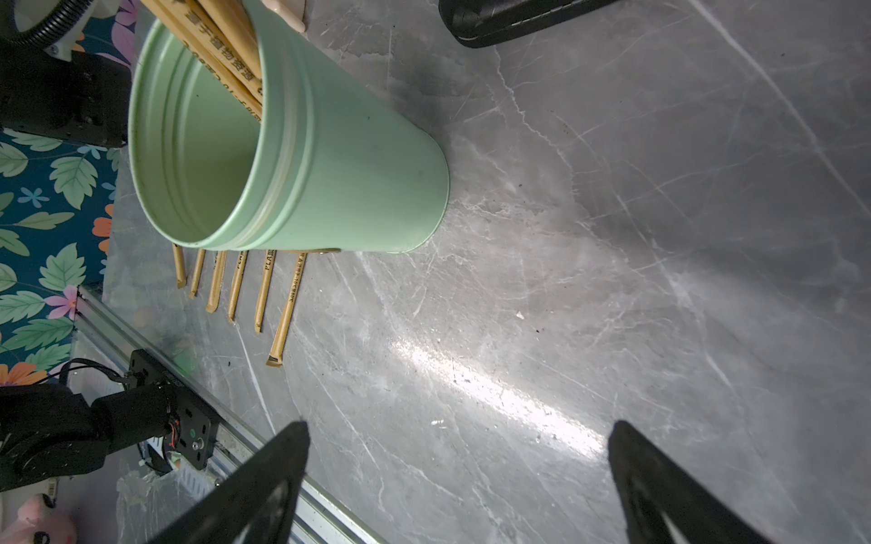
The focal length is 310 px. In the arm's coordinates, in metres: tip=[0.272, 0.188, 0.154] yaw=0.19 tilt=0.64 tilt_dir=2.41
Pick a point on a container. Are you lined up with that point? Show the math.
Container: pixel (334, 176)
Where the gripper would land, going straight down: (529, 345)
Error right in the picture ≈ -0.068 m
Error up in the picture ≈ 0.090 m
Picture right, in the arm's axes = (cos(yaw), sin(yaw)) = (cos(0.19), sin(0.19)) = (0.982, 0.189)
Picture up, in the arm's axes = (-sin(yaw), cos(yaw)) = (-0.189, 0.982)
Move = error right × picture right + error up × picture up = -0.068 × (0.982, 0.189) + 0.090 × (-0.189, 0.982) = (-0.084, 0.076) m
Target = tip + move = (0.272, 0.188) + (-0.084, 0.076) = (0.188, 0.264) m
Length of the move = √((-0.084)² + 0.076²) = 0.113 m
Lined up (within 0.02 m)? 0.113 ≥ 0.02, so no
